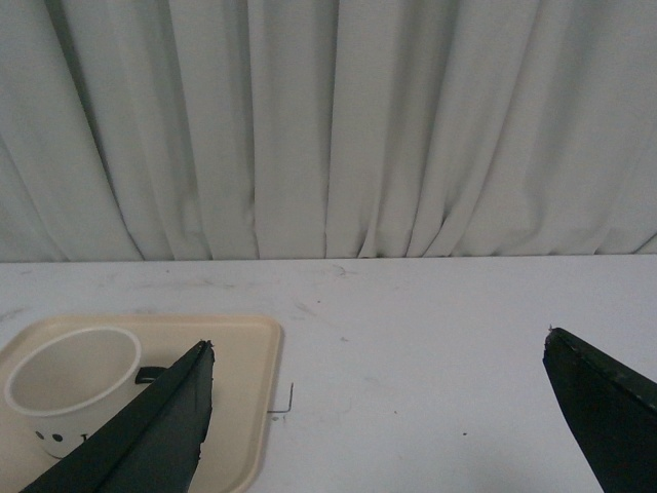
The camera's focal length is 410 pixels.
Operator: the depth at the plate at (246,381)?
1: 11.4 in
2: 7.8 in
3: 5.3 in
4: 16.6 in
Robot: 4
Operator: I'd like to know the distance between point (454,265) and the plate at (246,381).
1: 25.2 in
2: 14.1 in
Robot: 2
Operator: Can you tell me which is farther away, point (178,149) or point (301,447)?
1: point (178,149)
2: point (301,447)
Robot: 1
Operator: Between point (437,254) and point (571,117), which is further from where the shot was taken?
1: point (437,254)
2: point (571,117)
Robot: 1
